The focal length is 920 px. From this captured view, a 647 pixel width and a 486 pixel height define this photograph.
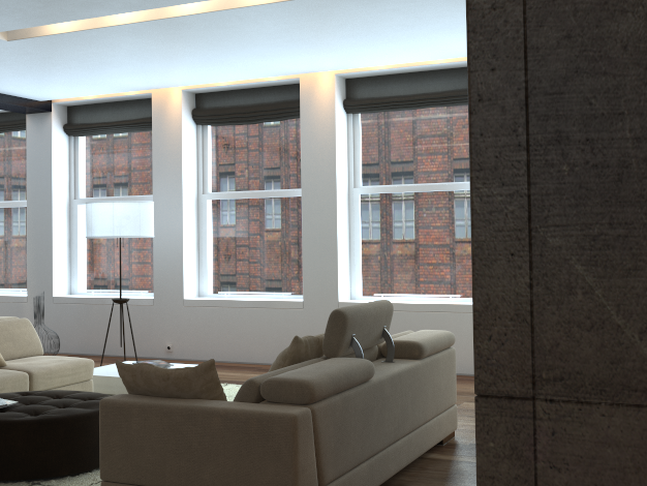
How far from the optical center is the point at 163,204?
1018 centimetres

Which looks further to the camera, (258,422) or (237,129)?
(237,129)

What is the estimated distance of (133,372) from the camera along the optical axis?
13.8ft

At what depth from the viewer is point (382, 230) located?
953 centimetres

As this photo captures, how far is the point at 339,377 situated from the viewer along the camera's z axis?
14.0 ft

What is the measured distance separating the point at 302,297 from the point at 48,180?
3.48m

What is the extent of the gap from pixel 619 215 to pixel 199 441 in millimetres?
2777

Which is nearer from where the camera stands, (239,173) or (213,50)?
(213,50)

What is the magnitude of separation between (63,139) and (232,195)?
94.7 inches

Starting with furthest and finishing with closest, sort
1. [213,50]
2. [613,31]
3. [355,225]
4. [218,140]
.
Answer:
[218,140], [355,225], [213,50], [613,31]

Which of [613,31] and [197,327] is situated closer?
[613,31]

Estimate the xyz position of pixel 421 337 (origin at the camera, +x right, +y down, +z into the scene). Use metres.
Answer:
(0.59, 0.58, 5.69)

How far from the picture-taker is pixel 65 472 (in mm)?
4987

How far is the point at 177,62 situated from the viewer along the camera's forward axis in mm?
8520

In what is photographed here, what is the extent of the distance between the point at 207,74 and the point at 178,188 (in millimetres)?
1486

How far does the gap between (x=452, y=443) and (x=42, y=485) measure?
2562mm

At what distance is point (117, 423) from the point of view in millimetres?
4149

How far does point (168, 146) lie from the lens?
10141 mm

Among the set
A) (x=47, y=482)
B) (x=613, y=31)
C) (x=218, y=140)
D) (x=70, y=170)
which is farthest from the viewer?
(x=70, y=170)

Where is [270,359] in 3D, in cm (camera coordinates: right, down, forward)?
(-56, 122, 967)

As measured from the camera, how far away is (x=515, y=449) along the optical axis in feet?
5.34

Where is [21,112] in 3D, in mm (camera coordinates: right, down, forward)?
(-3633, -1570, 10765)

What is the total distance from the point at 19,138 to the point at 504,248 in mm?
10779
